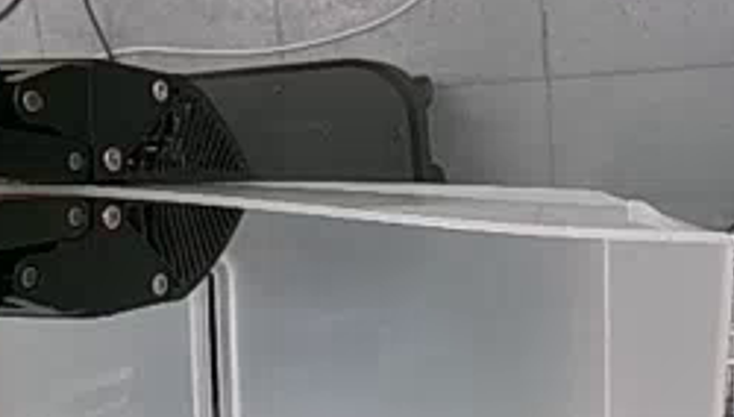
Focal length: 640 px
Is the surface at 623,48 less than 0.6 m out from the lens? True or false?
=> false
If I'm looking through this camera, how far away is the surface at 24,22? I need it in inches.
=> around 43.5 in
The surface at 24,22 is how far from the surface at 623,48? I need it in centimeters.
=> around 97.3 cm
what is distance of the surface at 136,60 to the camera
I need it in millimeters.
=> around 1083 mm
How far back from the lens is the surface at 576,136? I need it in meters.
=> around 0.972 m
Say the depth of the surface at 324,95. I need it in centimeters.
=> around 69.3 cm
